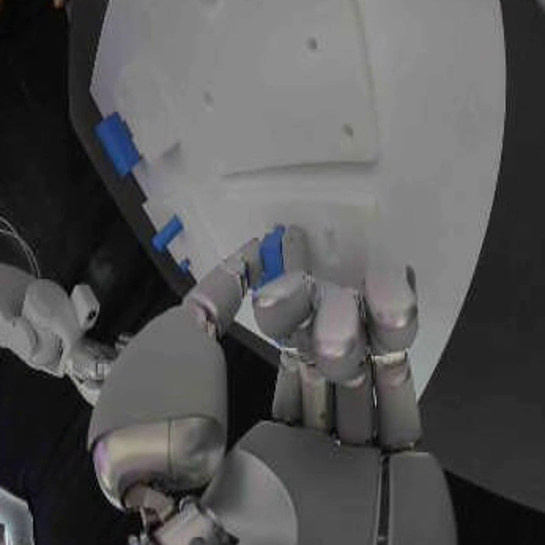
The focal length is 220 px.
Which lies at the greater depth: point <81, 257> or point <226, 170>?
point <81, 257>
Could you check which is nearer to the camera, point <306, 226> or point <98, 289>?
point <306, 226>
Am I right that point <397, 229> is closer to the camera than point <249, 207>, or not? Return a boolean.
true
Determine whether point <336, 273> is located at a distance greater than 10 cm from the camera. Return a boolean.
true
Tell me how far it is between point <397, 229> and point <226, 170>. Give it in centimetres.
11.0 cm
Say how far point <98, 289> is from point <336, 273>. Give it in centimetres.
127.5 cm
